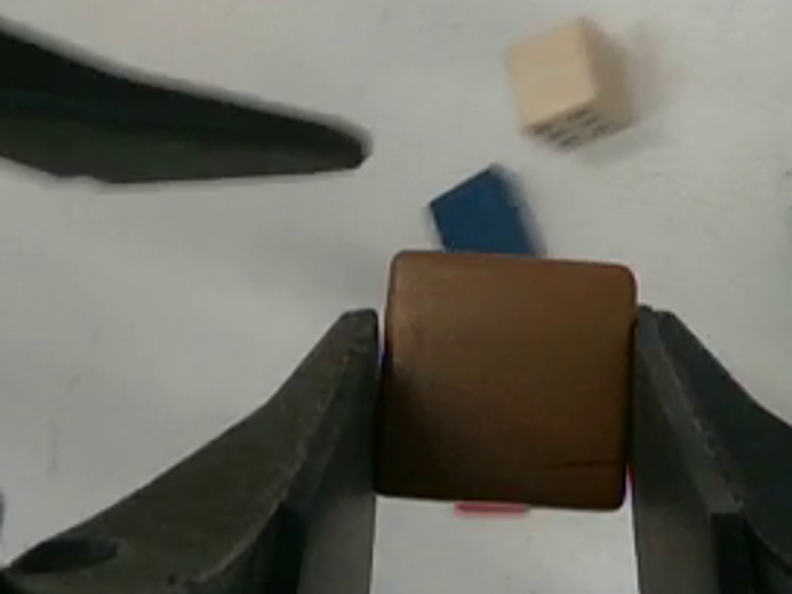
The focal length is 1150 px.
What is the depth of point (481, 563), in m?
0.37
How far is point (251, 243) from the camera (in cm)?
44.7
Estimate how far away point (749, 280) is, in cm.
34.0
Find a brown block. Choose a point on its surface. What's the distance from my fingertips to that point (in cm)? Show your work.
Where the fingertips would meet: at (513, 316), depth ≈ 14.9 cm
Brown block: at (505, 406), depth ≈ 13.3 cm
Forward = object depth − fingertip depth = 13.3 − 14.9 = -1.6 cm
Right of the fingertips ≈ -0.1 cm
Down from the fingertips ≈ 0.9 cm
Total distance = √(forward² + right² + down²) = √((-1.6)² + (-0.1)² + 0.9²) = 1.8 cm
